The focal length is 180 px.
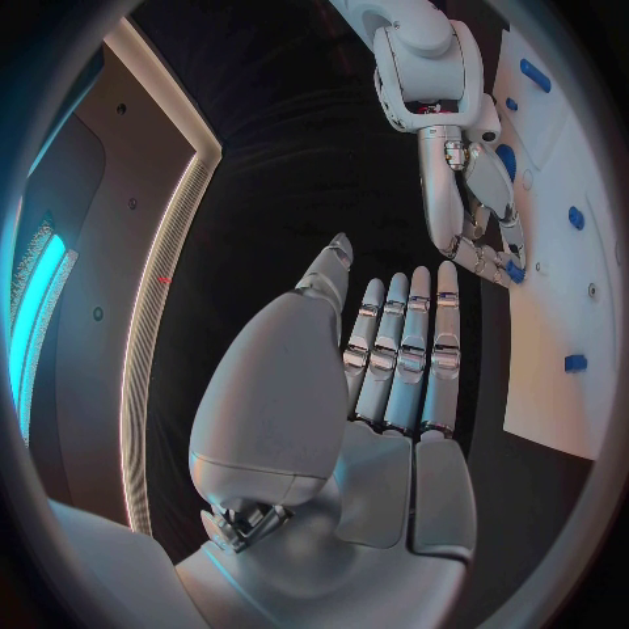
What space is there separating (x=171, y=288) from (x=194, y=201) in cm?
58.9

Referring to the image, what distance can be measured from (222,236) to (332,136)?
0.833 m

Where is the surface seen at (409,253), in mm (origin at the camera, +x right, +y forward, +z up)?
(363, 637, 196)

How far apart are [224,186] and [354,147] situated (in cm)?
91.8

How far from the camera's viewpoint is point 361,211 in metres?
0.735

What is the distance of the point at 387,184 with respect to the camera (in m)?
0.730

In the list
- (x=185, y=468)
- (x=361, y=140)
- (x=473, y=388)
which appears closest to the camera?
(x=473, y=388)

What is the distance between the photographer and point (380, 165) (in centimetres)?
76.3

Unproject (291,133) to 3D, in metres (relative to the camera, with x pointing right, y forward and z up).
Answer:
(-0.180, 1.017, 1.039)

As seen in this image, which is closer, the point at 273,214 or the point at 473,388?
the point at 473,388

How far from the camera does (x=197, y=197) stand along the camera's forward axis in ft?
3.712

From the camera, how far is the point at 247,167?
3.479ft

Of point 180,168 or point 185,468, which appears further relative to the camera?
point 180,168

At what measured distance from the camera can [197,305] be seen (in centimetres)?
88.1

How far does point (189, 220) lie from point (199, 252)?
14.20 inches

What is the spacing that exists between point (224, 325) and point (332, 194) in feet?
2.373

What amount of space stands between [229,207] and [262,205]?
0.273 meters

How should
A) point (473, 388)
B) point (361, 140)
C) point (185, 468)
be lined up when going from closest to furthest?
point (473, 388) → point (185, 468) → point (361, 140)

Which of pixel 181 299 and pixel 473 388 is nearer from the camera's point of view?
pixel 473 388

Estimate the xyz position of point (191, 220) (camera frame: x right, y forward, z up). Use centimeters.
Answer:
(-96.5, 111.8, 58.8)

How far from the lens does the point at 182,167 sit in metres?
1.000

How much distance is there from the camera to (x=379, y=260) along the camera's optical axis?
26.27 inches

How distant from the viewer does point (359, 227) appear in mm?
720
